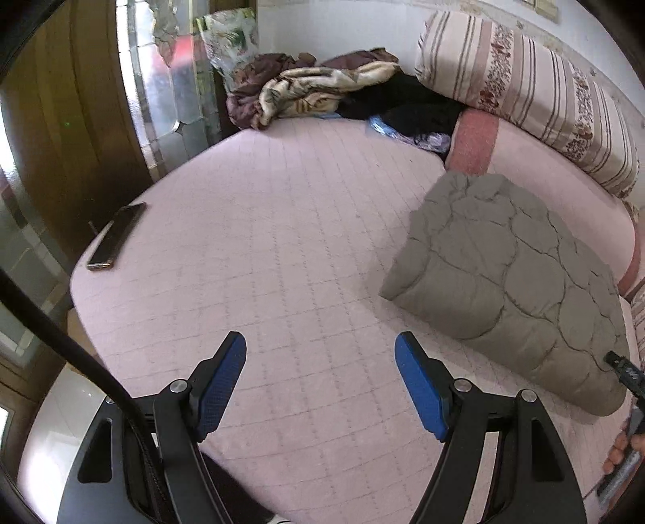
Would you say the pink quilted bed at (282,250) is behind the spot at (361,351), depth-wise, from the camera's view?
=> Yes
Depth estimate for the phone at (115,238), please.
=> The phone at (115,238) sits about 31.4 centimeters away.
distance from the phone at (115,238) to the pink quilted bed at (282,250)?
=> I get 30.4 centimeters.
